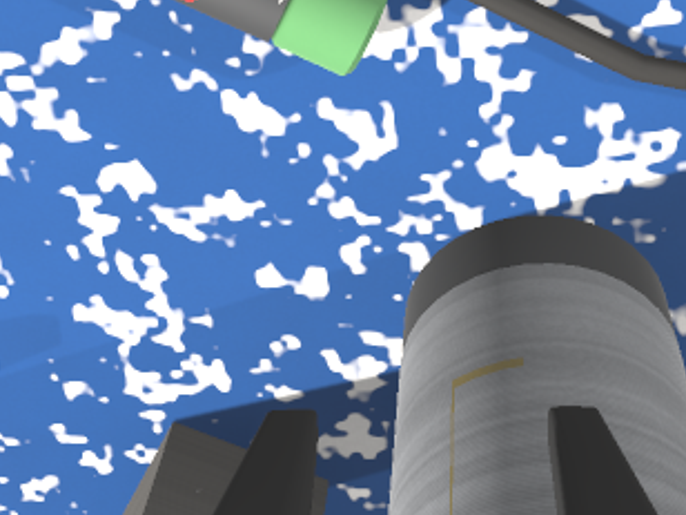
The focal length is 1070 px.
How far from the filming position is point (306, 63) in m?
0.180

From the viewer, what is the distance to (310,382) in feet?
0.730

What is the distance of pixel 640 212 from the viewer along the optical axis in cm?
19.1

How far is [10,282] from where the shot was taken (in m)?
0.214

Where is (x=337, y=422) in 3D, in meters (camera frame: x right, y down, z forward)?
(-0.001, 0.034, 0.228)

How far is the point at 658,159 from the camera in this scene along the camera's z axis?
0.604ft

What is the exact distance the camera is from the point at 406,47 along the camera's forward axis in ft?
0.579

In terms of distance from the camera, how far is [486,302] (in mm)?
177

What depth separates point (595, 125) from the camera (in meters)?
0.182

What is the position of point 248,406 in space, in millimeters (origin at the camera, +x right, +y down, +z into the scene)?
(-19, 30, 228)

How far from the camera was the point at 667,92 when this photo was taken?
0.176 metres
